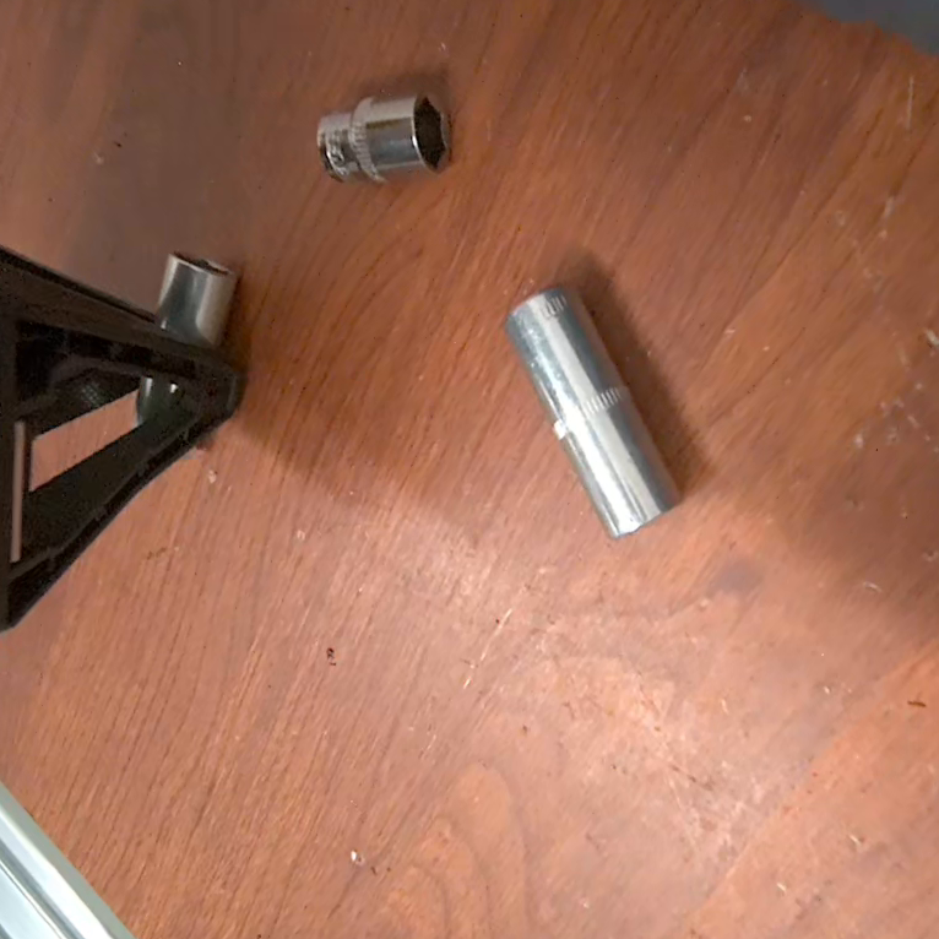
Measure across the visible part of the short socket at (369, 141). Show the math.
Actual size ≈ 2.8 cm
Edges: (319, 152), (449, 125)
Size in the image = √((449 − 319)² + (152 − 125)²) = 133 px
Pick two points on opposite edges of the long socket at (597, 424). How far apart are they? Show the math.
Actual size ≈ 4.7 cm
Edges: (533, 295), (647, 523)
Size in the image = √((647 − 533)² + (523 − 295)²) = 255 px
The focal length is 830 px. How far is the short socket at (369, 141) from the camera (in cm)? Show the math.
Depth = focal length × actual size ÷ size in the image = 830 × 2.8 ÷ 133 = 17.5 cm
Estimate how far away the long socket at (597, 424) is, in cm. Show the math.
Depth = focal length × actual size ÷ size in the image = 830 × 4.7 ÷ 255 = 15.3 cm
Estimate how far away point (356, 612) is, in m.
0.21
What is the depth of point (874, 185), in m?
0.14
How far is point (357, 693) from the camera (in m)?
0.21
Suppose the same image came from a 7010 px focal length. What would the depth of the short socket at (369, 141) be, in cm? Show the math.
Depth = focal length × actual size ÷ size in the image = 7010 × 2.8 ÷ 133 = 147.6 cm
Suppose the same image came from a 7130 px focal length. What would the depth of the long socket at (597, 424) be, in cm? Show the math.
Depth = focal length × actual size ÷ size in the image = 7130 × 4.7 ÷ 255 = 131.4 cm
